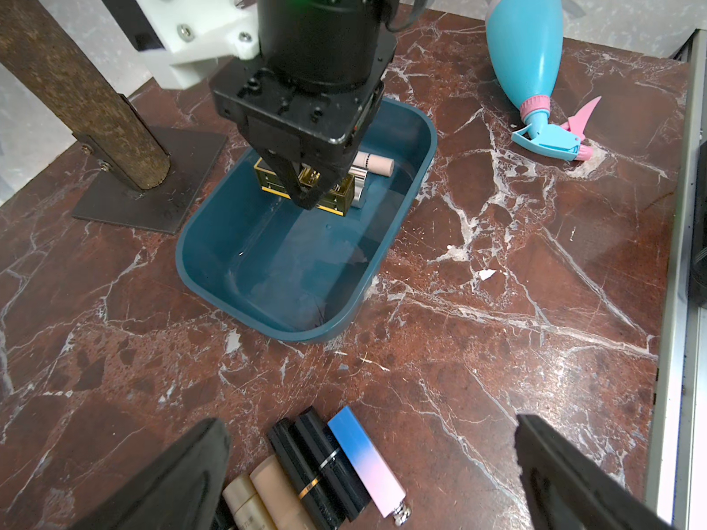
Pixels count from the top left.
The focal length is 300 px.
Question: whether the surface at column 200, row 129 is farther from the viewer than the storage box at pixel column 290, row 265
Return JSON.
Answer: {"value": true}

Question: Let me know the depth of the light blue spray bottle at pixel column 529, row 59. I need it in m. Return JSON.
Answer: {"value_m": 0.330}

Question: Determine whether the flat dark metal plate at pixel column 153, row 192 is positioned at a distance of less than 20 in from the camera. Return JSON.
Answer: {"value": true}

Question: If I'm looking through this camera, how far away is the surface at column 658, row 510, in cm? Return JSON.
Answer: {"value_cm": 19.7}

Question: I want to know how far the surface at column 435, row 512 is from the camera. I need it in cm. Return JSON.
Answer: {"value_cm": 21.4}

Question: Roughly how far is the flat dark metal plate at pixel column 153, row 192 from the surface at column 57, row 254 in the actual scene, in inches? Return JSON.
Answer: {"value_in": 4.6}

